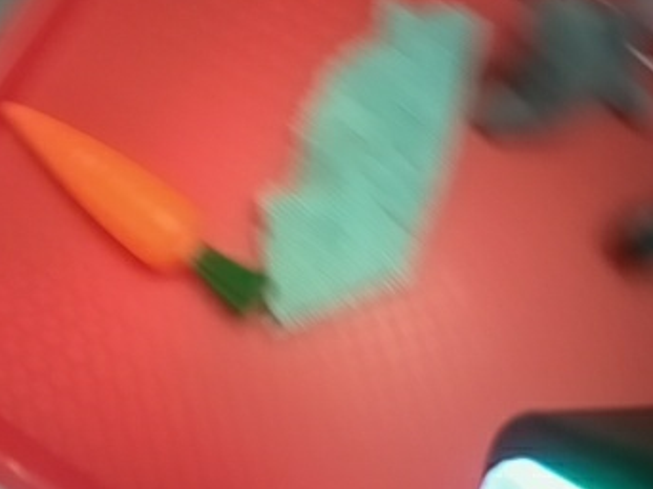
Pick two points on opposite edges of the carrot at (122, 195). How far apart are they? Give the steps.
Real size ≈ 12.3 cm
Edge pixels: (15, 103), (253, 307)
Size in the image = sqrt((253 - 15)^2 + (307 - 103)^2) = 313 px
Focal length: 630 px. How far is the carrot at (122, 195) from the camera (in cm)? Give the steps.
Distance from the camera = focal length * real size / size in the image = 630 * 12.3 / 313 = 24.8 cm
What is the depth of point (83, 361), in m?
0.236
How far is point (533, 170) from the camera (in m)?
0.249
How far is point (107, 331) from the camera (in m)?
0.238
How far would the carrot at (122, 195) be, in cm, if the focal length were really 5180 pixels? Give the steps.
Distance from the camera = focal length * real size / size in the image = 5180 * 12.3 / 313 = 203.6 cm
